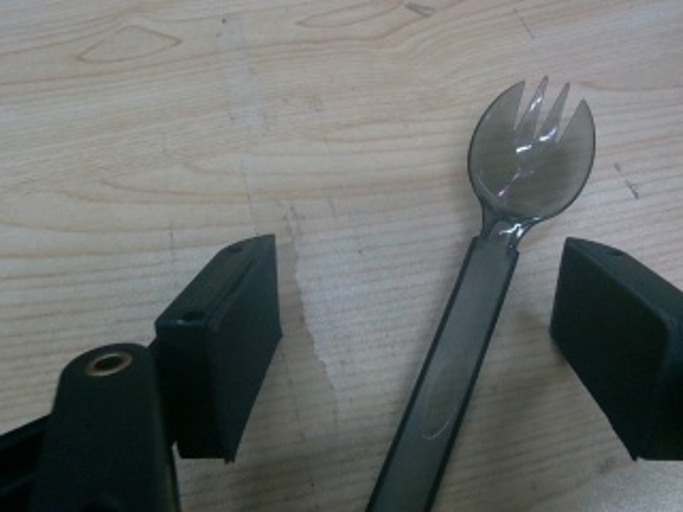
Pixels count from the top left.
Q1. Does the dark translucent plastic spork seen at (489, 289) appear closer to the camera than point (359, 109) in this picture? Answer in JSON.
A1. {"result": true}

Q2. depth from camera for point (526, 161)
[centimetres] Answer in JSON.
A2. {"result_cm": 11.4}

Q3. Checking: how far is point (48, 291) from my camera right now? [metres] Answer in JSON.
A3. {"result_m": 0.115}

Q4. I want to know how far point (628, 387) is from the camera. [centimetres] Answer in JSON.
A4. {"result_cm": 6.7}

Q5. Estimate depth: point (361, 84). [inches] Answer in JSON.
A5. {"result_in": 5.5}

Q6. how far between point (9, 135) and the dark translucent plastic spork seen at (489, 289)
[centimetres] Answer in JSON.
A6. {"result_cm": 13.9}

